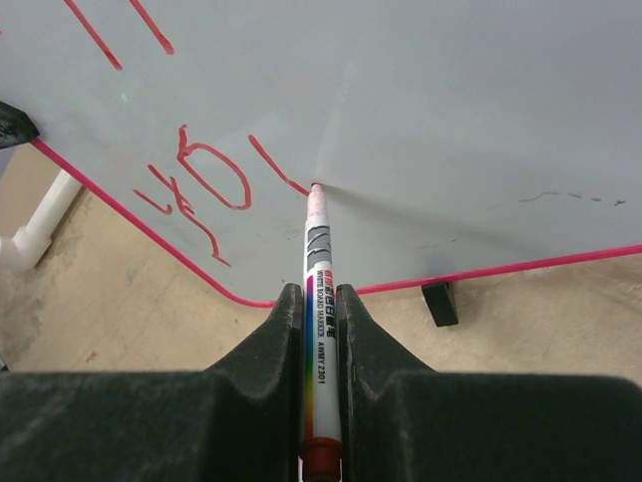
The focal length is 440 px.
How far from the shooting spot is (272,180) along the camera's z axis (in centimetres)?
20.3

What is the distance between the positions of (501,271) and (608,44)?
12.7 centimetres

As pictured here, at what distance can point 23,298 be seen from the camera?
1.607 feet

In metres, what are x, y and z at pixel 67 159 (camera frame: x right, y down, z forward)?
(-0.121, -0.039, 0.208)

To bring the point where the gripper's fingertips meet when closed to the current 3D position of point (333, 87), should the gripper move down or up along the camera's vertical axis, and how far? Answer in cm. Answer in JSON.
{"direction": "up", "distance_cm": 8.5}

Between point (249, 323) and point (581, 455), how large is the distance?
314 millimetres

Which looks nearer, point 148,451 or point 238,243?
point 148,451

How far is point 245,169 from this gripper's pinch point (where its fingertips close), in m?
0.09

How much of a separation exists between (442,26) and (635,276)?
171 millimetres

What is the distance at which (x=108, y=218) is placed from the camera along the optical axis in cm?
44.9

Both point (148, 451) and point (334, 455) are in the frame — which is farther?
point (334, 455)

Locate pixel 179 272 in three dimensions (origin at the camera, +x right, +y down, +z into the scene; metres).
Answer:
(-0.124, 0.028, 0.380)

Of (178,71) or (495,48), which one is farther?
(178,71)

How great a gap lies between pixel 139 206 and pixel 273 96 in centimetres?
10.6

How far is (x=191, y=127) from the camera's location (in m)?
0.18

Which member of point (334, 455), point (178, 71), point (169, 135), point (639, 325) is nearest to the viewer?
point (334, 455)

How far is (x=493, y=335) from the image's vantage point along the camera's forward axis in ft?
0.81

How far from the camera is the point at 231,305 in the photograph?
343 mm

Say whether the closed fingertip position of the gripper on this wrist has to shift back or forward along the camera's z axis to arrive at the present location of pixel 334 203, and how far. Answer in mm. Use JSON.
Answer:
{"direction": "forward", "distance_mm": 62}

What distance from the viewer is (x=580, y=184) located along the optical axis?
180 mm

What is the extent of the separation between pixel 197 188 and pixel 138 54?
0.07 metres

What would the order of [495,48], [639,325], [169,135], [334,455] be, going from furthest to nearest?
[639,325] > [169,135] > [495,48] > [334,455]

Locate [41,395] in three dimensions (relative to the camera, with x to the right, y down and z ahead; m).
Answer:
(-0.022, 0.012, 0.034)

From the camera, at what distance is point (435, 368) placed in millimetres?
256

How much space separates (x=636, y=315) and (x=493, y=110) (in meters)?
0.14

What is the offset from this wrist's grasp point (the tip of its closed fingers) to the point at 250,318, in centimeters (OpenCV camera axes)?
(-5.4, 3.1, 18.4)

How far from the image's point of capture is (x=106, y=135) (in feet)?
0.63
